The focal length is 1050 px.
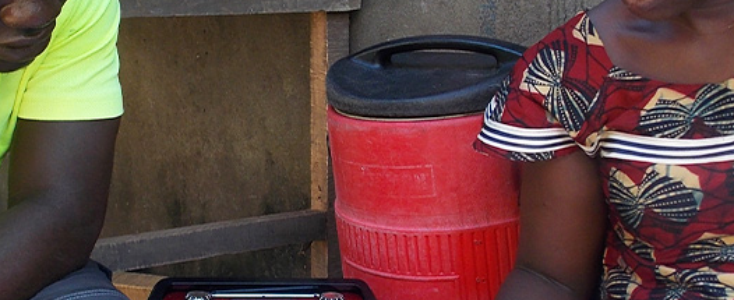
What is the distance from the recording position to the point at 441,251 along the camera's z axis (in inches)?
78.6

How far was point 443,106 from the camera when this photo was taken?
1.95 m

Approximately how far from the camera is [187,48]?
160 inches

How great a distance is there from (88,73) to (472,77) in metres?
0.78

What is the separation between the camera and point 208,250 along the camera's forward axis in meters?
3.03

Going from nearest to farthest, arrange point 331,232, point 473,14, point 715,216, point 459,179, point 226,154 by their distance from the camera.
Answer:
1. point 715,216
2. point 459,179
3. point 473,14
4. point 331,232
5. point 226,154

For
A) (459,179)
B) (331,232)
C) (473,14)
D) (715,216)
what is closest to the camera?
(715,216)

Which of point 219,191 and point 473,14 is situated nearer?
point 473,14

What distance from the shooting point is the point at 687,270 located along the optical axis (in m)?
1.47

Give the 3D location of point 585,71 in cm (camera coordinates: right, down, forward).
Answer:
(31, -11, 151)

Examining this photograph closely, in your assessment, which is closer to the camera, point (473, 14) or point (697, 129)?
point (697, 129)

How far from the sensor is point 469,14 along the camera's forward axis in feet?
8.68

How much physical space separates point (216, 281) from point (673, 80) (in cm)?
87

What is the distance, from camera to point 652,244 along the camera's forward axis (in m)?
1.49

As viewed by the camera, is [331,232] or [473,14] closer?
[473,14]

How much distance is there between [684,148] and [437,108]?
61cm

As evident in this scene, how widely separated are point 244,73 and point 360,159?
5.79 feet

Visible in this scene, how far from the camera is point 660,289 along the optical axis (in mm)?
1505

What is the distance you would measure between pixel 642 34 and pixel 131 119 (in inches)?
130

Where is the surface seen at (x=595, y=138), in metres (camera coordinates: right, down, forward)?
(0.32, -0.02, 1.50)

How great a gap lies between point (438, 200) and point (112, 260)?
1246 mm

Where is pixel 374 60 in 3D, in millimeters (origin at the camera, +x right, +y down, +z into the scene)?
(16, -194, 2290)

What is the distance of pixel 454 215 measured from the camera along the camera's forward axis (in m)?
1.99
